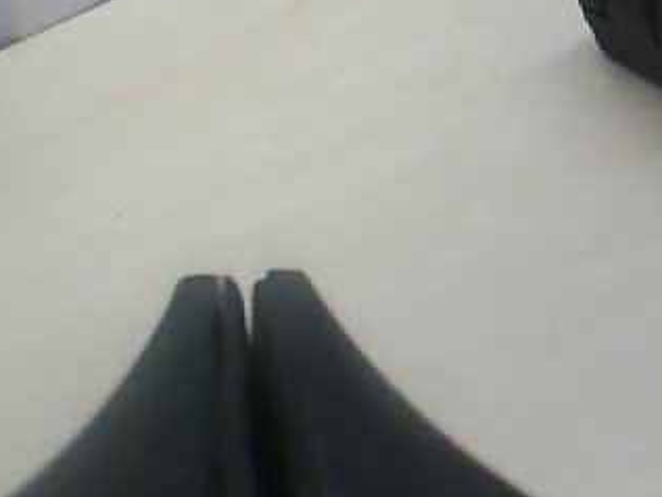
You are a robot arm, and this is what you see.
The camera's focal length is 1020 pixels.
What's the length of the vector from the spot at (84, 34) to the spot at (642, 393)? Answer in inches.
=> 17.2 inches
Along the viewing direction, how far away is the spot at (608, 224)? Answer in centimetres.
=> 36.3 centimetres
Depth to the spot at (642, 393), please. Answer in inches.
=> 12.5 inches
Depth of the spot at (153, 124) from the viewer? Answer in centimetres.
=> 52.7 centimetres
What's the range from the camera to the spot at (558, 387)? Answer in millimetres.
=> 328 millimetres
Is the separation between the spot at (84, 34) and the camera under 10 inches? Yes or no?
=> no
